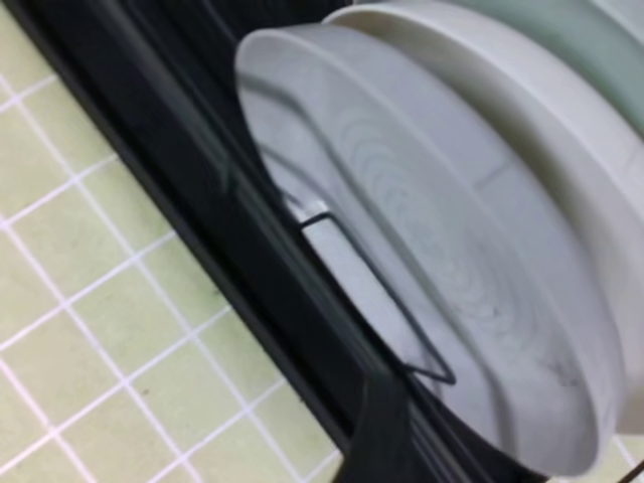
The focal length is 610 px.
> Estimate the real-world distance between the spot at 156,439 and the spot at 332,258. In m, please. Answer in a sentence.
As the crow flies, the spot at 156,439 to the spot at 332,258 is 0.12 metres.
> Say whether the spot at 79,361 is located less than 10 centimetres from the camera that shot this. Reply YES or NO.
NO
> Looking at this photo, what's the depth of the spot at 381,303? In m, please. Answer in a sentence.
Seen from the camera, the spot at 381,303 lies at a depth of 0.30 metres.
